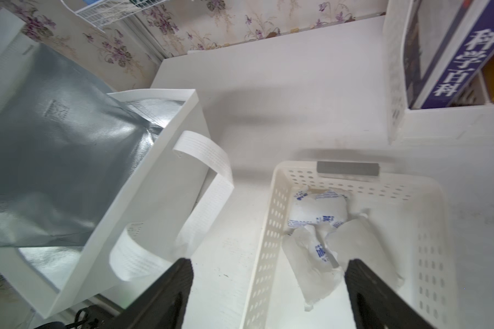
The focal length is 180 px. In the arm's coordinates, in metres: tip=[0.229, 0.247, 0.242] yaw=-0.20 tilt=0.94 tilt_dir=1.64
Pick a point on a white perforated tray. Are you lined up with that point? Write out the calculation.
White perforated tray: pixel (403, 200)
Where the gripper would land if it went straight down: (315, 258)
Error right in the image ≈ 0.135 m
Error up in the image ≈ 0.074 m
Image right, in the arm's axes = (cos(yaw), sin(yaw)) = (cos(-0.20), sin(-0.20)) = (0.980, -0.199)
Image up, in the arm's axes = (-sin(yaw), cos(yaw)) = (0.199, 0.980)
Move = error right × image right + error up × image up = 0.135 × (0.980, -0.199) + 0.074 × (0.199, 0.980) = (0.147, 0.046) m
Target = tip + move = (0.229, 0.247) + (0.147, 0.046) = (0.376, 0.293) m
Length of the move = √(0.147² + 0.046²) = 0.154 m
Lined up (within 0.02 m)? 0.154 ≥ 0.02, so no
